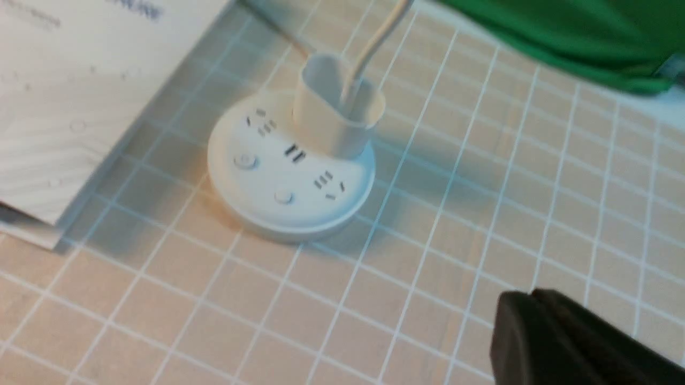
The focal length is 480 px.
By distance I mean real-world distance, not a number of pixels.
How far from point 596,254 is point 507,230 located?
8.6 cm

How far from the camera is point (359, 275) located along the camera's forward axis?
15.10 inches

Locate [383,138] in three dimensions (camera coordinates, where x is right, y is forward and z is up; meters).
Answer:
(0.038, 0.442, 0.053)

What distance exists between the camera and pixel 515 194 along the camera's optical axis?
44.6 centimetres

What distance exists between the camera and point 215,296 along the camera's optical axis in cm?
35.4

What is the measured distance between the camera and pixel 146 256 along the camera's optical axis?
35.5 cm

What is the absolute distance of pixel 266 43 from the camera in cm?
46.1

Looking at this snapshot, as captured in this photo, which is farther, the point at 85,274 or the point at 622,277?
the point at 622,277

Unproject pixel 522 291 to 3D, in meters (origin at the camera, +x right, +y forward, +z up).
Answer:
(0.154, 0.417, -0.081)

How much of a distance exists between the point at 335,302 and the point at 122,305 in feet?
0.496

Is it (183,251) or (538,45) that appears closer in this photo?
(183,251)

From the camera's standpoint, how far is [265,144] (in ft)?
1.244

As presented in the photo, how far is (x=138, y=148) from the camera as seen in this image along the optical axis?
388mm

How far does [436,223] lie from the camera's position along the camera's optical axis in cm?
41.7

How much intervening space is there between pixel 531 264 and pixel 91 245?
351mm

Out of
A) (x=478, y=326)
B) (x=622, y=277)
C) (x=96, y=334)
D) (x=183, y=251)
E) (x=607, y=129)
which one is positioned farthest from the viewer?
(x=607, y=129)

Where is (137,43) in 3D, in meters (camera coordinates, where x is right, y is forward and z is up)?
(-0.163, 0.387, 0.123)

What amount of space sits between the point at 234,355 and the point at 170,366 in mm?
43

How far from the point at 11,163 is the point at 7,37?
0.365ft

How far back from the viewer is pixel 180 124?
405mm

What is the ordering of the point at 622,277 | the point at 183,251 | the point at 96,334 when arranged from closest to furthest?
1. the point at 96,334
2. the point at 183,251
3. the point at 622,277

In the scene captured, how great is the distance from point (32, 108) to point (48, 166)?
50 mm
